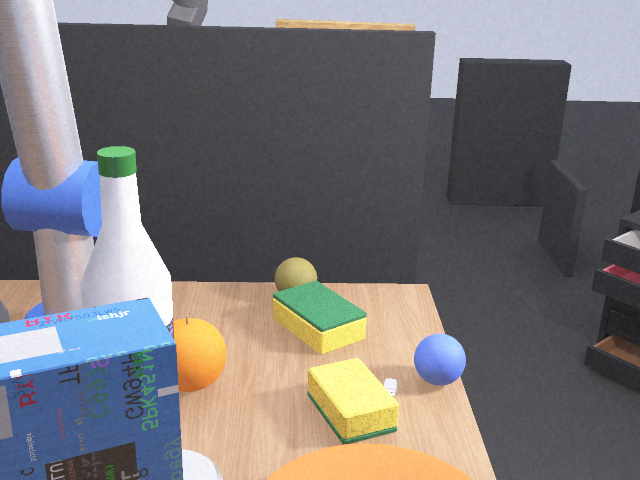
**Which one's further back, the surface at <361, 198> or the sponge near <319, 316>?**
The surface at <361, 198>.

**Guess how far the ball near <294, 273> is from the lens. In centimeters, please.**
102.0 centimeters.

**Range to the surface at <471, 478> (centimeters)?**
70.3 centimeters.

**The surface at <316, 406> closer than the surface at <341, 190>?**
Yes.

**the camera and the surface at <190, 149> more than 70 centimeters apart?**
Yes.

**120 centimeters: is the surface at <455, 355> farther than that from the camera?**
No.

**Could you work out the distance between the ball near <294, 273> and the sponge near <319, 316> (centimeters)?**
10.1 centimeters.

